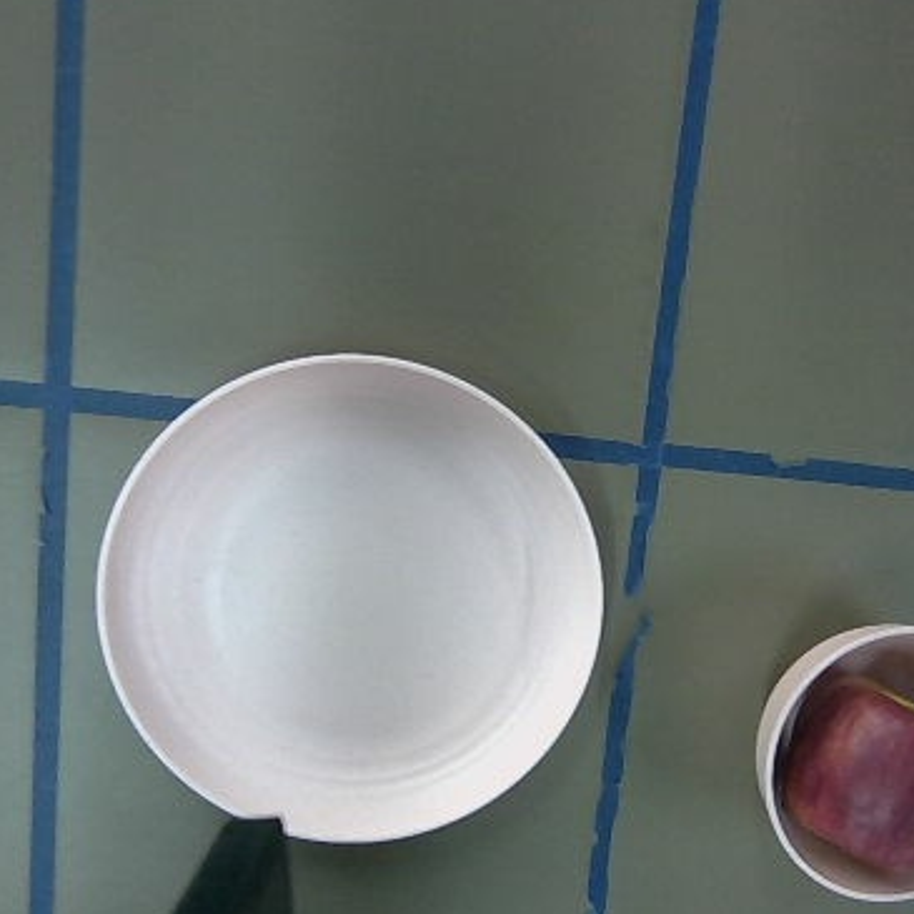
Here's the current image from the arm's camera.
In the real world, how wide is the plate at (351, 597) in centimetres? A rough figure will do. Just the number.
Answer:
20
please estimate depth for the apple
(Unit: centimetres) A rough figure will do. Just the number.
Answer:
48
The plate at (351, 597) is how far from the apple at (880, 777) in centimetres? A rough figure will do. Just the number.
Answer:
23
Give me the depth of the plate at (351, 597). (Unit: centimetres) A rough figure will do. Just the number.
Answer:
49
